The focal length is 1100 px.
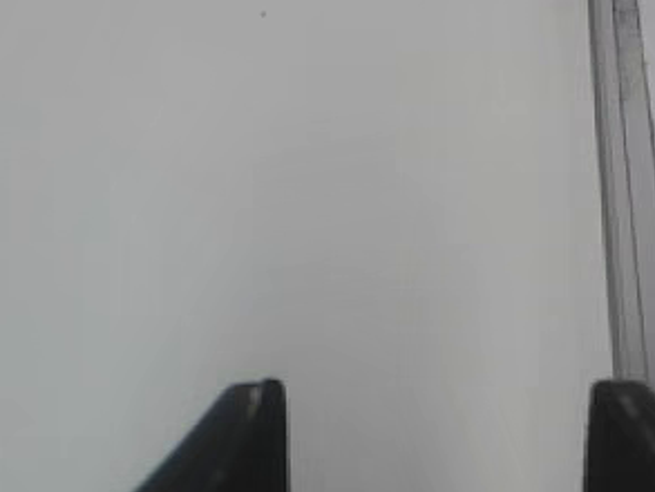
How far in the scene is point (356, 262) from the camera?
398 mm

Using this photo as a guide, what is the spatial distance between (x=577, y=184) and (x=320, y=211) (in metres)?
0.097

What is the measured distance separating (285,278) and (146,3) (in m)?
0.163

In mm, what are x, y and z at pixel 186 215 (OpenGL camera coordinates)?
(-53, 12, -419)

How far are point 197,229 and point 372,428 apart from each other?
0.105 meters

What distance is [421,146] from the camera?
1.391 feet

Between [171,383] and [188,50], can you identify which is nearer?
[171,383]

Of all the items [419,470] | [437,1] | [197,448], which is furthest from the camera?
[437,1]

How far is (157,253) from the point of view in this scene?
0.411 m

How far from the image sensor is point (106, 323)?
0.397 m

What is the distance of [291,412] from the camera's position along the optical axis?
0.368m

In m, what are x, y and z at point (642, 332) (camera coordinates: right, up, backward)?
(0.105, -0.029, -0.365)

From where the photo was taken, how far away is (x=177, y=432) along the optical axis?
0.369 meters

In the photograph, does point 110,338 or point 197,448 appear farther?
point 110,338

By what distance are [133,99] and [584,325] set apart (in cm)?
20.7

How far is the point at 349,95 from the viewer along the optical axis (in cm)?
44.4

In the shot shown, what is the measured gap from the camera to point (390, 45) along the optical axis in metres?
0.456

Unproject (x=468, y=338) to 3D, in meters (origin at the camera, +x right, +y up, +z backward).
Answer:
(0.048, -0.032, -0.375)

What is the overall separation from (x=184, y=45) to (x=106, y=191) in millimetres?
79

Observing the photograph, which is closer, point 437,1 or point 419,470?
point 419,470

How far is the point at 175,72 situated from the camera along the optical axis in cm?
46.2

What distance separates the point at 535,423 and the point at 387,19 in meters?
0.194

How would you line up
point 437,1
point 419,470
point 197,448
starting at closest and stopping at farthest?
point 197,448
point 419,470
point 437,1
